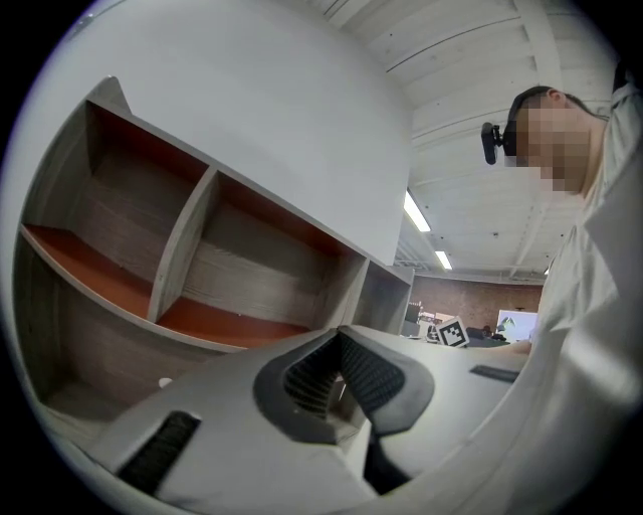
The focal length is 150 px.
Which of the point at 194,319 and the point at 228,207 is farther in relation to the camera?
the point at 228,207

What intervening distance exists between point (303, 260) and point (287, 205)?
181 mm

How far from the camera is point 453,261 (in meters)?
3.64

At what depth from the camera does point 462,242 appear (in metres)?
2.65

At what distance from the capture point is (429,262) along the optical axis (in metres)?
4.35

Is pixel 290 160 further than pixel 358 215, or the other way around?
pixel 358 215

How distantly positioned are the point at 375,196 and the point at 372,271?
307mm

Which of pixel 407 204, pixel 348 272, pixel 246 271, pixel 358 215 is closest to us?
pixel 246 271

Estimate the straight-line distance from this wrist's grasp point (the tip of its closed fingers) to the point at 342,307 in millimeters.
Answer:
216

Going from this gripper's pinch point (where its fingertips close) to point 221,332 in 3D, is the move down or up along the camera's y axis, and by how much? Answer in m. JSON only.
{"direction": "down", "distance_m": 0.061}

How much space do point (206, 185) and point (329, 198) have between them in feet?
1.07

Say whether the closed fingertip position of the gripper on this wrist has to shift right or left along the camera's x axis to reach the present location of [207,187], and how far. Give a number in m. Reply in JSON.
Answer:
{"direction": "left", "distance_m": 0.155}

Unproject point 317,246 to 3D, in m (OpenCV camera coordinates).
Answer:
(-0.022, -0.017, 0.364)

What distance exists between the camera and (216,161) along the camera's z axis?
14.8 cm

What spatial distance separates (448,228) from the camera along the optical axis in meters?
2.47

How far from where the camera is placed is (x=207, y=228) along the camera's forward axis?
24.3 cm

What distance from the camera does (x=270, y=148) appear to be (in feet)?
1.02

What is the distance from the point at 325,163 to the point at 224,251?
14.07 inches

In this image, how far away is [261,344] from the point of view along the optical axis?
202 millimetres

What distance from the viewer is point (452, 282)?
423.4 cm

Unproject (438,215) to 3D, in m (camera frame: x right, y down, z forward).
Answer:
(1.956, -0.671, 2.276)

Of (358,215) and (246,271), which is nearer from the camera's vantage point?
(246,271)

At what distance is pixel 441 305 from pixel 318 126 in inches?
229.40

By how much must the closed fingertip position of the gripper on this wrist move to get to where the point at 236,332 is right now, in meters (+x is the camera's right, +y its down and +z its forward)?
(-0.151, 0.071, 0.093)

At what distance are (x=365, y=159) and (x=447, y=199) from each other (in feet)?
7.16

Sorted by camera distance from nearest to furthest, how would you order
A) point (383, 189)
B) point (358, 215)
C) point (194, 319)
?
point (194, 319) < point (358, 215) < point (383, 189)

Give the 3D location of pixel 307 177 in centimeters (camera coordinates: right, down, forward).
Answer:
(-5.1, -20.4, 37.8)
